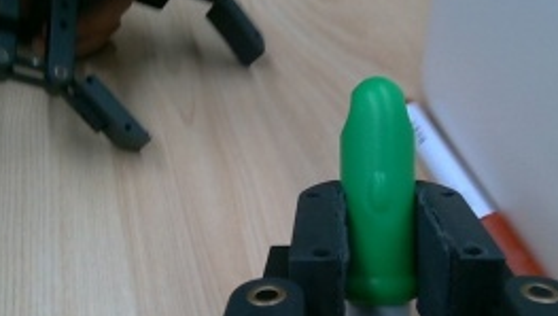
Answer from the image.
I'd like to know which is nearer the camera: the surface at 495,274 or the green cap located at 378,196.
=> the surface at 495,274
How far off is the surface at 404,312 from whoever took this picture?
=> 9.1 centimeters
How much extra depth does the surface at 145,264 have over the surface at 385,281?
=> 11.2 centimeters
How far is the surface at 71,221 from me, looking through this camera?
=> 22.1 centimeters
Need depth of the surface at 525,32 from the camera.
=> 15.7 centimeters
Estimate, in the real 3D scene, the distance from the surface at 310,41 to the green cap located at 378,196.
=> 24.1 centimeters
I want to know how far the surface at 310,41 is from the camera.
=> 31.8 centimeters
